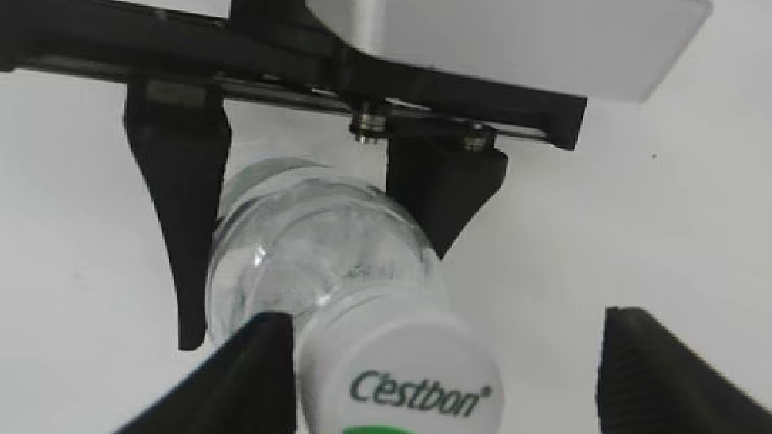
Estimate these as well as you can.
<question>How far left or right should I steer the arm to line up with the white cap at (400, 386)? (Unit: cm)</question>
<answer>1.0 cm to the left</answer>
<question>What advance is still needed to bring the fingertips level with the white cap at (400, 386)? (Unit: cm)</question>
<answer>approximately 0.9 cm</answer>
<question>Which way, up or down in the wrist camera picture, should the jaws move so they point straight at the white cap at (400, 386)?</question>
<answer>down</answer>
